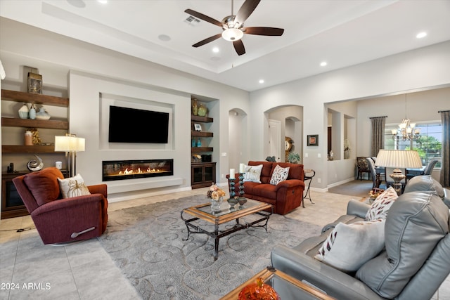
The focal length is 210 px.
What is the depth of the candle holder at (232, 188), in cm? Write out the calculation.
Endpoints: (231, 178), (232, 198)
True size ≈ 32.4 cm
Apparent size = sqrt((232 - 231)^2 + (198 - 178)^2) = 20 px
Depth = focal length * true size / apparent size = 210 * 32.4 / 20 = 340.2 cm
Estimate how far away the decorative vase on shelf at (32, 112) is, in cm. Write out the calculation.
Endpoints: (32, 103), (32, 119)
True size ≈ 31.4 cm
Apparent size = 119 - 103 = 16 px
Depth = focal length * true size / apparent size = 210 * 31.4 / 16 = 412.1 cm
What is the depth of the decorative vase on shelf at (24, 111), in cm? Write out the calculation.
Endpoints: (23, 103), (23, 119)
True size ≈ 29.8 cm
Apparent size = 119 - 103 = 16 px
Depth = focal length * true size / apparent size = 210 * 29.8 / 16 = 391.1 cm
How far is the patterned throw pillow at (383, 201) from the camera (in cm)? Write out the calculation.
Endpoints: (391, 186), (371, 220)
True size ≈ 34.3 cm
Apparent size = sqrt((391 - 371)^2 + (220 - 186)^2) = 39 px
Depth = focal length * true size / apparent size = 210 * 34.3 / 39 = 184.7 cm
